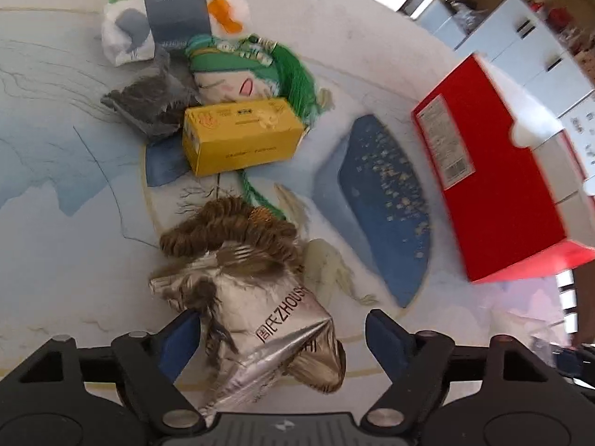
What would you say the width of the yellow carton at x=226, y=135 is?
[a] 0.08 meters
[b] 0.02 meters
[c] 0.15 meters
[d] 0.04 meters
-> [d] 0.04 meters
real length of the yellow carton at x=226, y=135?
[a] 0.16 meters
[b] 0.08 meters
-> [b] 0.08 meters
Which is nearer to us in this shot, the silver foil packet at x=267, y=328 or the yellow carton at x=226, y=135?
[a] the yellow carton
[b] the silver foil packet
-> [b] the silver foil packet
